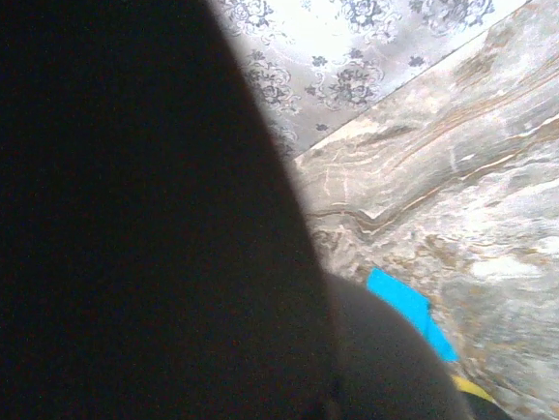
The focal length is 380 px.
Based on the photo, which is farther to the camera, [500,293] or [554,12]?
[554,12]

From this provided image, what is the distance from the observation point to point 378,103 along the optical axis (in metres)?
0.382

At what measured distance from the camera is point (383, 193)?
335mm

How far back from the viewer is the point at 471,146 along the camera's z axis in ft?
0.937

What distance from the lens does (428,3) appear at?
0.296 m

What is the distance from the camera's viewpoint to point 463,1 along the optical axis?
0.294 meters

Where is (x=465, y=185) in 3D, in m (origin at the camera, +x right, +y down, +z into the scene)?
(0.136, -0.018, 0.278)

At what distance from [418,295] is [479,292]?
42 mm

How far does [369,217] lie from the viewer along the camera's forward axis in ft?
1.110

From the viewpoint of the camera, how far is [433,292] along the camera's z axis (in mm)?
268

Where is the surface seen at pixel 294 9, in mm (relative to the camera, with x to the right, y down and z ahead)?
(12, -162, 303)

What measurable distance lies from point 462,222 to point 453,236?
0.012 meters

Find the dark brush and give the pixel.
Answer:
[132,226]

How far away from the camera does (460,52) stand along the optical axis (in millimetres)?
324

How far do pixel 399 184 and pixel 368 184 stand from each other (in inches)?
1.33

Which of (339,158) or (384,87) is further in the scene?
(339,158)

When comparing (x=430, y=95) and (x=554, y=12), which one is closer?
(x=554, y=12)

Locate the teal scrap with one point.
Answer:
(404,307)

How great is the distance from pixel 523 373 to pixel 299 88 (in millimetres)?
288
